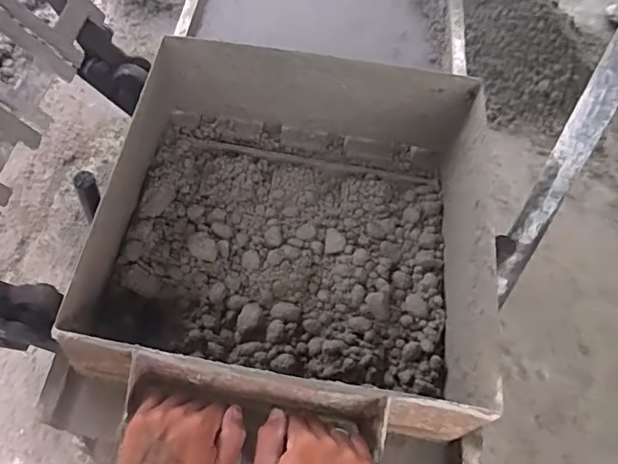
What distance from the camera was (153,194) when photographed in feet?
2.376

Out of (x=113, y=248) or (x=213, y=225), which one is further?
(x=213, y=225)

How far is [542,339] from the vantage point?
1.721 meters

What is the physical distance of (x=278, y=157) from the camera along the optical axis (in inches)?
33.56

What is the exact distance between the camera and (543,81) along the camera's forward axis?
2.314 meters

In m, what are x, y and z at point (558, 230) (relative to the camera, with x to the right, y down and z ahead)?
(0.791, 0.002, 1.934)

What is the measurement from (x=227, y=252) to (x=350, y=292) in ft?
0.563

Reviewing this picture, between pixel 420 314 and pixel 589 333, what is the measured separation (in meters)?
1.279

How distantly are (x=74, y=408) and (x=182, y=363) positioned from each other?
7.08 inches

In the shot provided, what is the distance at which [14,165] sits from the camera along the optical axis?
1717 millimetres

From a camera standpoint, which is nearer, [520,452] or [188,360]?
[188,360]

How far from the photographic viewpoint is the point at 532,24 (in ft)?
7.719

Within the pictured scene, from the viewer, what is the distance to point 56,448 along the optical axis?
4.128 feet

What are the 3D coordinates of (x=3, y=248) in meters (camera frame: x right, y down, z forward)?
(-1.006, 0.052, 1.559)

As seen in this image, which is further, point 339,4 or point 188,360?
point 339,4

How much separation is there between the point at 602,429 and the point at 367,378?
1.312 m

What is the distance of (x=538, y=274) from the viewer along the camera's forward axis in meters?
1.788

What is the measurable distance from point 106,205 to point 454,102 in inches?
20.68

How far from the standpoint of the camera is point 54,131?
1881mm

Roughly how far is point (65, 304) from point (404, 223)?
49.5cm

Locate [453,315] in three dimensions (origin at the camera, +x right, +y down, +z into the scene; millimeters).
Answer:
(172, 107, 699)

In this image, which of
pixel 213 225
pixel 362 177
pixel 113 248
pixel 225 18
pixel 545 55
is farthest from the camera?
pixel 545 55

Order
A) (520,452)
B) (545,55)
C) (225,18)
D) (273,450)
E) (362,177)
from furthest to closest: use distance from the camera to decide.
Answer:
(545,55)
(520,452)
(225,18)
(362,177)
(273,450)
